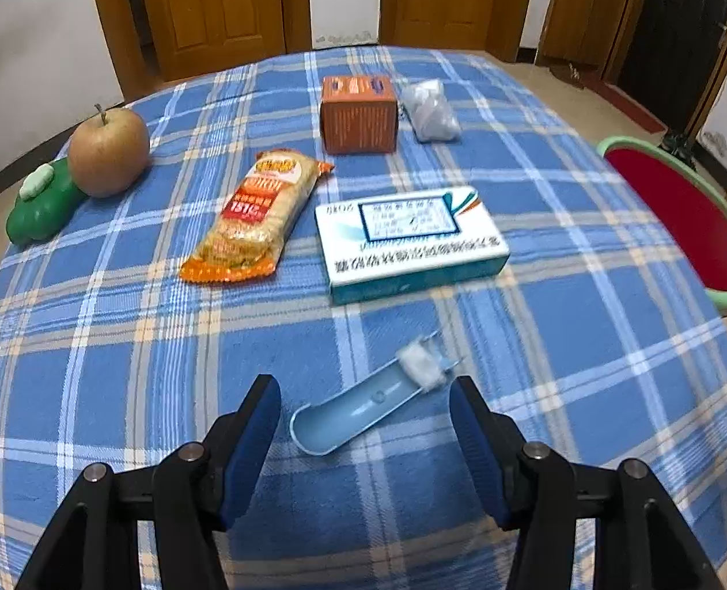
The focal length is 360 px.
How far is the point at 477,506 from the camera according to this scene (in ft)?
0.381

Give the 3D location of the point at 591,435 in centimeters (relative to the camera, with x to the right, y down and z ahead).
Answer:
(10.4, 6.5, 12.9)

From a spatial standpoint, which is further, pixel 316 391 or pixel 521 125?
pixel 521 125

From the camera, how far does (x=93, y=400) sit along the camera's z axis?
0.436ft

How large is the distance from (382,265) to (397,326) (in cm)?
2.8

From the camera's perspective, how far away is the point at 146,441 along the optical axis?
0.125 m

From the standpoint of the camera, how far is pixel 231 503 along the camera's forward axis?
0.066 metres

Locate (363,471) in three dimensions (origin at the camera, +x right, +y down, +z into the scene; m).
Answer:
(0.000, 0.068, 0.125)

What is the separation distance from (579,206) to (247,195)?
0.718 feet

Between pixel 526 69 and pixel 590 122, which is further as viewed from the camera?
pixel 526 69

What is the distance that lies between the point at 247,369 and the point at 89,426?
0.091m

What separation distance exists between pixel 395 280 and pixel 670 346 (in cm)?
17.5

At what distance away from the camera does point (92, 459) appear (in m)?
0.117

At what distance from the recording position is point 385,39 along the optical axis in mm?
1536

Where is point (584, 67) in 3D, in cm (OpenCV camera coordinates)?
(167.9, -173.3, 188.3)

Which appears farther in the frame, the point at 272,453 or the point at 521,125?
the point at 521,125

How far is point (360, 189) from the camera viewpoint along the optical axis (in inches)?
8.37

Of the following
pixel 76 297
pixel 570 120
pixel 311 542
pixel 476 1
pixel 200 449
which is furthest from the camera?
pixel 476 1

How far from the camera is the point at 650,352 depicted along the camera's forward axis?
151 millimetres

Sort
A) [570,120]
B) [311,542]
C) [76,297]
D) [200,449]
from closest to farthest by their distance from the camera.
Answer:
[200,449], [311,542], [76,297], [570,120]

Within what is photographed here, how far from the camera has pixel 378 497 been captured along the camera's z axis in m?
0.119

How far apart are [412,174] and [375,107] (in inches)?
1.98

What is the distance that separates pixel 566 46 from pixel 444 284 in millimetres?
2706
